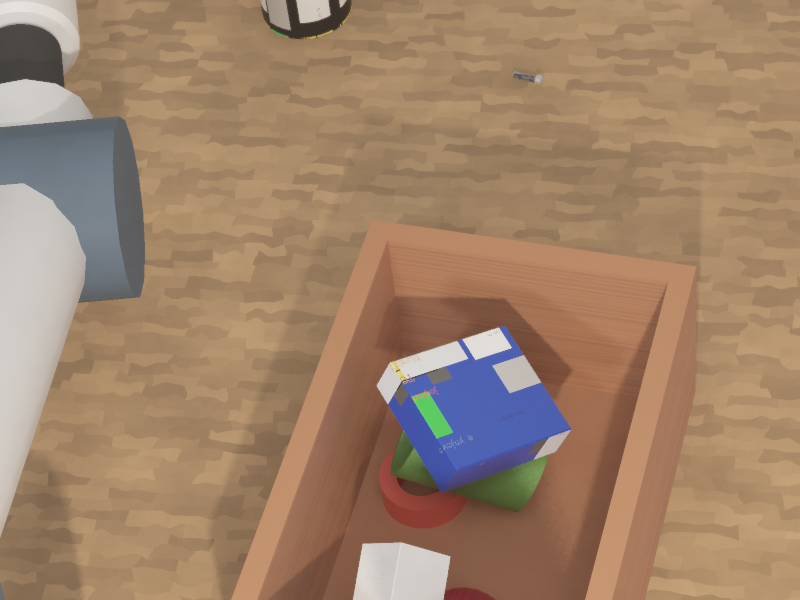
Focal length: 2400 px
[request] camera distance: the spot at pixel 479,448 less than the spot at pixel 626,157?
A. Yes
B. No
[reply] A
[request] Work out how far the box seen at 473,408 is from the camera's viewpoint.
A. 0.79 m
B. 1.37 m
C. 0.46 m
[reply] B
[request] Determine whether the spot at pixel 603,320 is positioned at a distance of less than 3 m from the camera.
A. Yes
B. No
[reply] A
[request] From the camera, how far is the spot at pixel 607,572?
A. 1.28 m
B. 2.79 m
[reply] A
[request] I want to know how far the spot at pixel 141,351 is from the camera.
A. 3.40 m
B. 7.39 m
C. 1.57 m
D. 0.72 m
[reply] C
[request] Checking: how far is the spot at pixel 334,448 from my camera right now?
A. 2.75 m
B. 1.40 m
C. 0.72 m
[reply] B
